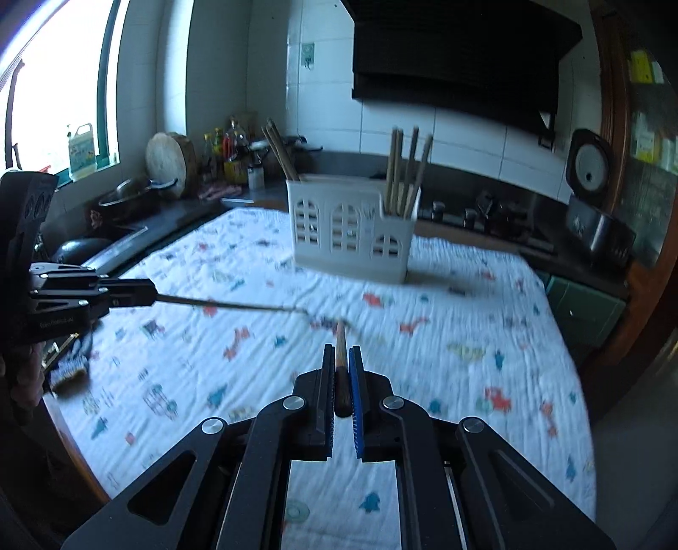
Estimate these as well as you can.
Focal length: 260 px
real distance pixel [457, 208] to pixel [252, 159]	88.9 cm
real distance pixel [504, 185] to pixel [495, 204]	28.3 cm
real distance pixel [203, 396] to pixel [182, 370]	4.8 cm
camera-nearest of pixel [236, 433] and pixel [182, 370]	Pixel [236, 433]
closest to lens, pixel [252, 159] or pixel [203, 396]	Pixel [203, 396]
